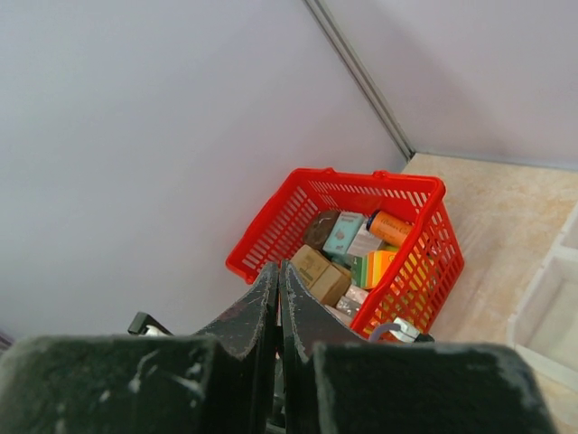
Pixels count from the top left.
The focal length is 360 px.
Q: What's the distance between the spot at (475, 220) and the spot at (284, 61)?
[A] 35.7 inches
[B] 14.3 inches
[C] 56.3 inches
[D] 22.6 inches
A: [D]
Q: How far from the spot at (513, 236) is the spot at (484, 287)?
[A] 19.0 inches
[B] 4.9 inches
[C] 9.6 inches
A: [B]
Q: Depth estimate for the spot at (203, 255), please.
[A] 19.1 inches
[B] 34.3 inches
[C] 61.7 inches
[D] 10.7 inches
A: [B]
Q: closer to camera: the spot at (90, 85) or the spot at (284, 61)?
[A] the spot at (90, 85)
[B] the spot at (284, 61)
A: [A]
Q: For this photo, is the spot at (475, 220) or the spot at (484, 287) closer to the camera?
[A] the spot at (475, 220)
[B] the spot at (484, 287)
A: [B]
